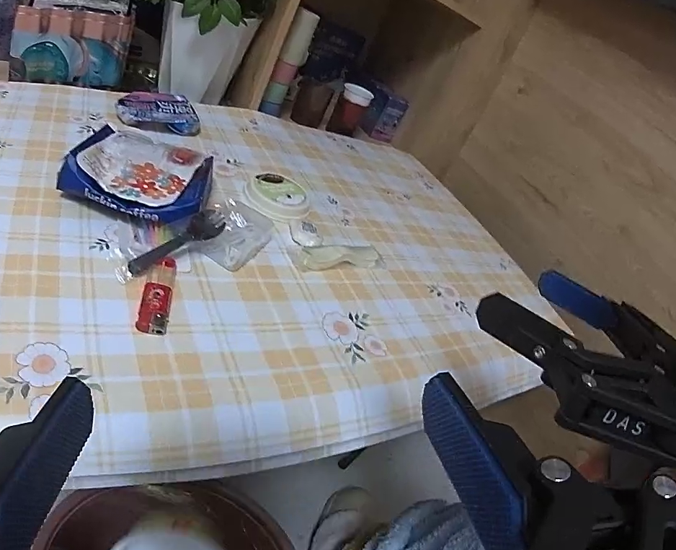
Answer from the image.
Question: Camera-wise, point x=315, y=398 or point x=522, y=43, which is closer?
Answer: point x=315, y=398

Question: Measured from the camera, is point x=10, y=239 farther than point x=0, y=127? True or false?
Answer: False.

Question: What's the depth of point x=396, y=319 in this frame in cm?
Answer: 48.2

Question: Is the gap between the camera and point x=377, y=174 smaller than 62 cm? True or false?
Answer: False.

